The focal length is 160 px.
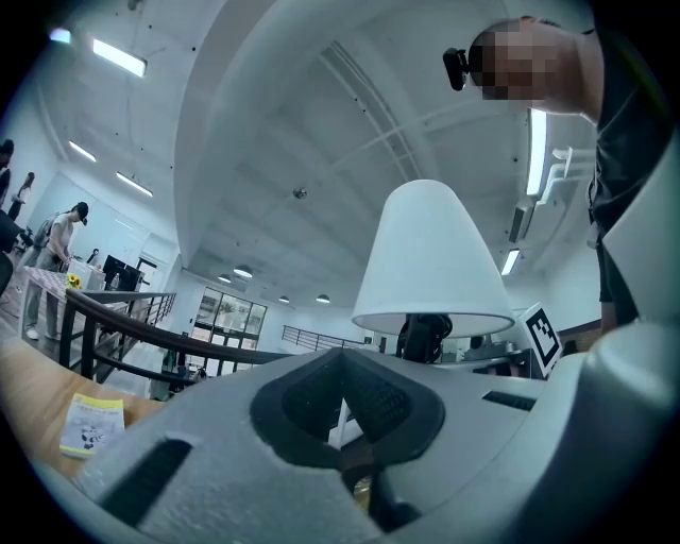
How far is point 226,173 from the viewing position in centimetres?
266.7

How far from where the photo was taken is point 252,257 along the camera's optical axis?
596.5 cm

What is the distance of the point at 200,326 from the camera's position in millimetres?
5833

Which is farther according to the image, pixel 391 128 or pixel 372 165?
pixel 372 165

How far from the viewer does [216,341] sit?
622.1 centimetres

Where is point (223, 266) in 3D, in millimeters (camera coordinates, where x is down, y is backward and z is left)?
(-182, -6585, 5462)

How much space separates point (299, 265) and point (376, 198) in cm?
412.5

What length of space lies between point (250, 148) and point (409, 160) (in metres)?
2.68

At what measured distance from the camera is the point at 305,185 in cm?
293.2

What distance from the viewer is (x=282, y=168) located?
260.6 centimetres

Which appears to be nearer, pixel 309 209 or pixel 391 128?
pixel 391 128

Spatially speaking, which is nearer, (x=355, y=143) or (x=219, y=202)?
(x=355, y=143)

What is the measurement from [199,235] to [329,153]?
18.116 feet

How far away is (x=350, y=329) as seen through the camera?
246.63 inches

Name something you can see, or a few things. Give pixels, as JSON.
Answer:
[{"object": "white-shaded black-stemmed lamp", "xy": [431, 267]}]

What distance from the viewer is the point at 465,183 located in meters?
2.05

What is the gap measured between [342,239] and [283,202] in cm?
185.1

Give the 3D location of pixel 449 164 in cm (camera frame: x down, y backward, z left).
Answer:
(-156.9, -184.5, -162.4)
